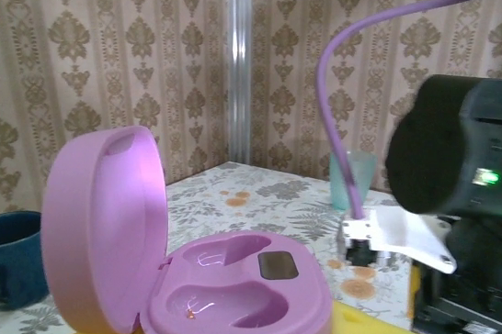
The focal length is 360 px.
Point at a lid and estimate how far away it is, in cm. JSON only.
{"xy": [102, 229], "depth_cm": 7.7}
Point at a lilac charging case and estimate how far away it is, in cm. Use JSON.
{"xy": [231, 311], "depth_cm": 7.5}
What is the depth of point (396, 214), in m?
0.270
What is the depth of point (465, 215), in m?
0.171
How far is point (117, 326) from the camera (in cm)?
6.2
